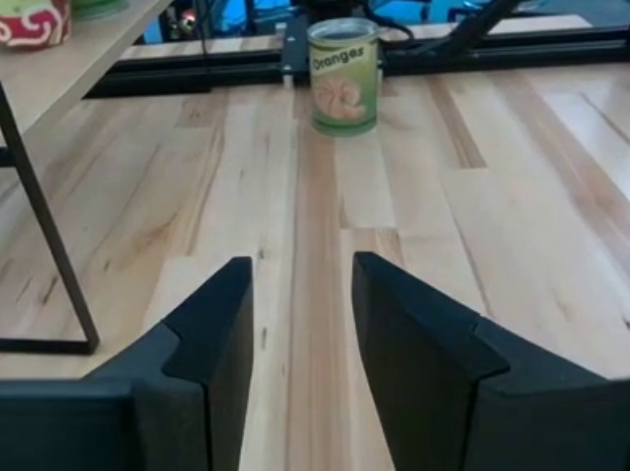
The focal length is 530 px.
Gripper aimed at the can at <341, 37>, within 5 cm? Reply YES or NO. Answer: NO
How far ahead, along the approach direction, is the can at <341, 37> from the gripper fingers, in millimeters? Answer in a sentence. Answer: The approach depth from the fingertips to the can at <341, 37> is about 408 mm.
